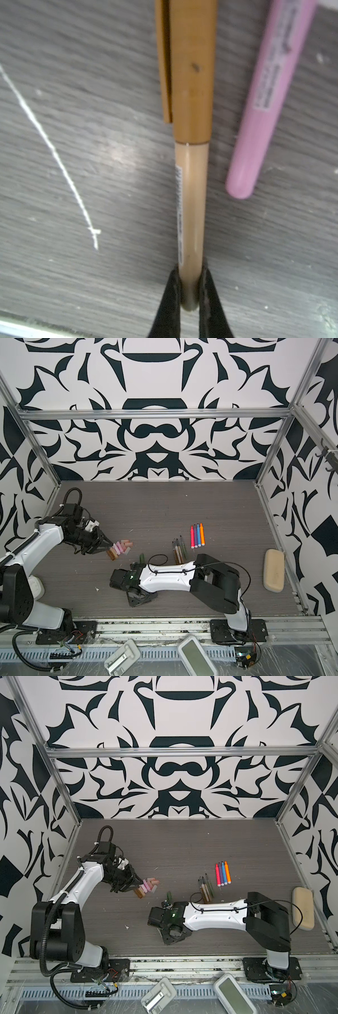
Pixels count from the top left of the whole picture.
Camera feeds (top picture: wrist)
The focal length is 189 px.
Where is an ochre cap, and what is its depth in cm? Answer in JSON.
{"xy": [191, 73], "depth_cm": 5.4}
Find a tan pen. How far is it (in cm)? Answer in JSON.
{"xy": [191, 205], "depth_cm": 6.9}
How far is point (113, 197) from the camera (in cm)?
8.2
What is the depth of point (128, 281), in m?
0.10
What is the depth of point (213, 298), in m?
0.07
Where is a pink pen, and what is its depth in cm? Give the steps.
Location: (267, 102)
Edge pixels: (249, 91), (283, 101)
Size in the image = √((283 − 249)² + (101 − 91)²) = 35 px
Real size ≈ 1.1 cm
Depth = focal length × real size ÷ size in the image = 189 × 1.1 ÷ 35 = 5.9 cm
